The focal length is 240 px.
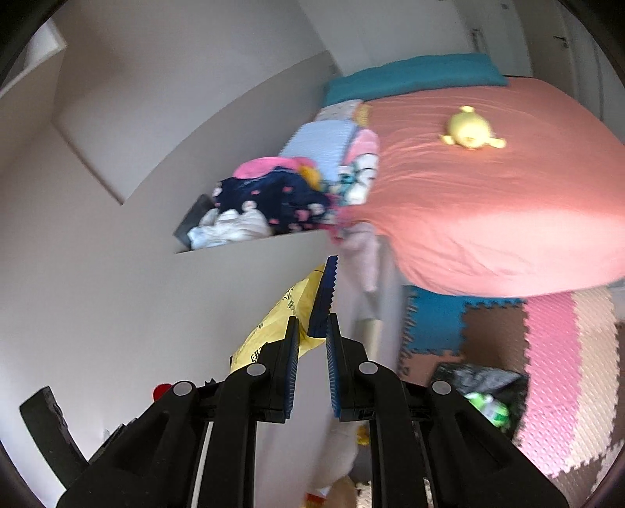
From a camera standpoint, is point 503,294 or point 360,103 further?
point 360,103

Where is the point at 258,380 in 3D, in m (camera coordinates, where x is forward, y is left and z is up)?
(0.070, 0.017, -0.038)

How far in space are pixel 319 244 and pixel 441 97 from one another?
1.436 m

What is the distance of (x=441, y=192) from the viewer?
0.664m

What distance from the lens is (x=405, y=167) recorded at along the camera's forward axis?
31.46 inches

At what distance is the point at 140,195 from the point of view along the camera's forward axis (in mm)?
525

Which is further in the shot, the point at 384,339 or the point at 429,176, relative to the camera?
the point at 429,176

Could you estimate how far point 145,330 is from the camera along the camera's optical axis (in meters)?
0.472

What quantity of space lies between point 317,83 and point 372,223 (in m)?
1.514

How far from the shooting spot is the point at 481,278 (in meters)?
0.694

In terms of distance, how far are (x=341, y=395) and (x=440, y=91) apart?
1.806m

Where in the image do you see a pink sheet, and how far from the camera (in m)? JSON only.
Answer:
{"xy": [488, 176], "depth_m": 0.606}

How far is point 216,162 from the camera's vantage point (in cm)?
76.0

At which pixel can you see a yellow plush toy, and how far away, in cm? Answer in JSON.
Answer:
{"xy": [468, 127], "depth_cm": 64.9}

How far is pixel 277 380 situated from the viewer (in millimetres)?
74

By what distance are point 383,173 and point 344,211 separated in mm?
252

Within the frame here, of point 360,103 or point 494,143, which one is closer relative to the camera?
point 494,143

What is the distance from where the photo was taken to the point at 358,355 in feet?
0.281

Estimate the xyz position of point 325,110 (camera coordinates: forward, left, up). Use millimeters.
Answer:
(1333, -88, 997)
